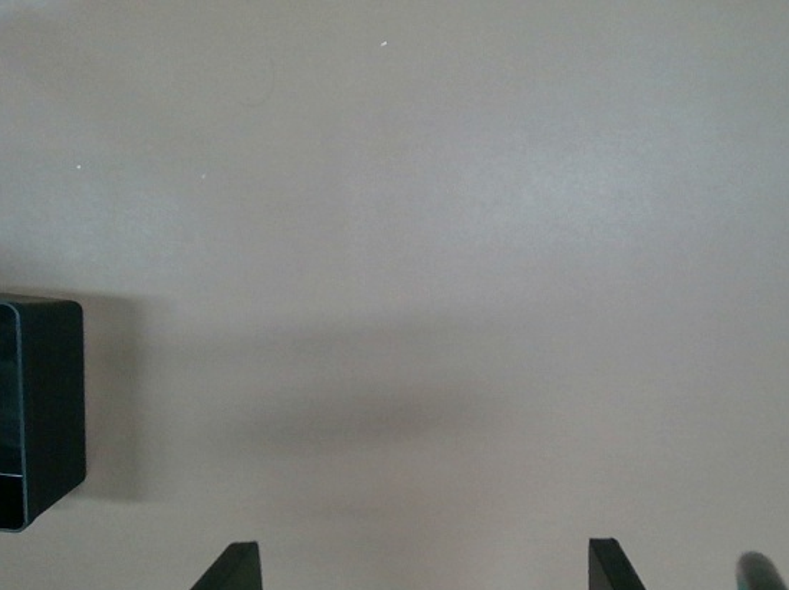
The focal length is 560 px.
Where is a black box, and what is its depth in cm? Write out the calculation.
Location: (42, 340)
Edge pixels: (42, 299), (42, 511)
Size in pixels = 511 - 299 = 212 px
Real size: about 22.9 cm
Depth = focal length * real size / size in pixels = 560 * 22.9 / 212 = 60.5 cm
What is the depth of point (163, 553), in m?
0.690
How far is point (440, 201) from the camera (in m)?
0.603
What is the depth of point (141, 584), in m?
0.698
